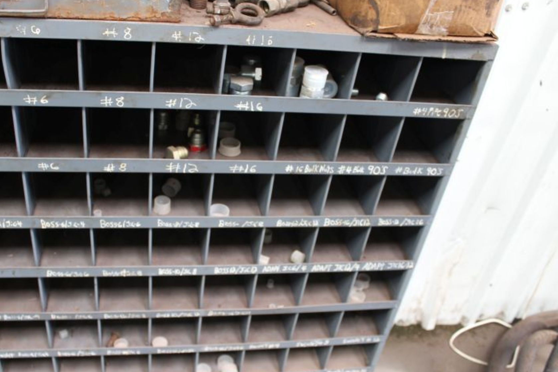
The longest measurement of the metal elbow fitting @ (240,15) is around 3.1 inches.
